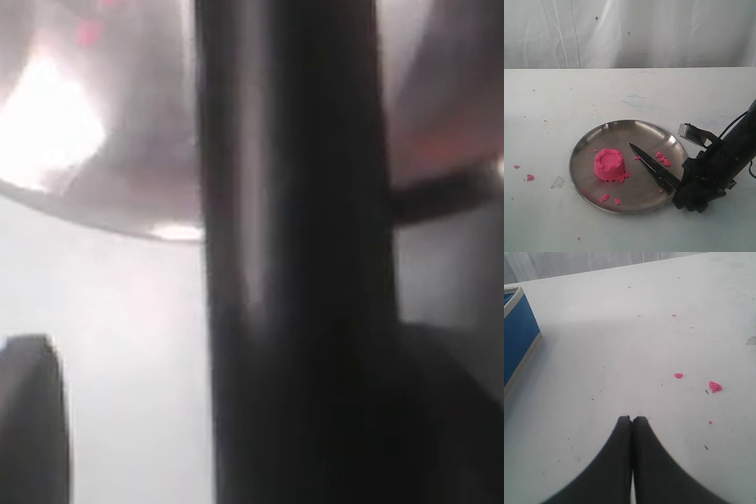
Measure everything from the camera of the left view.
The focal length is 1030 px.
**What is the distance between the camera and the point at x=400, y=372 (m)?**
about 0.098 m

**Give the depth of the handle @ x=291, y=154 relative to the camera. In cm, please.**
about 9.1 cm

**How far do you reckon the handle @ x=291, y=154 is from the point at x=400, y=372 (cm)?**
about 2.3 cm

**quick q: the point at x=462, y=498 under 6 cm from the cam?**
no

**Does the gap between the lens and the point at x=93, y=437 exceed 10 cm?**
yes

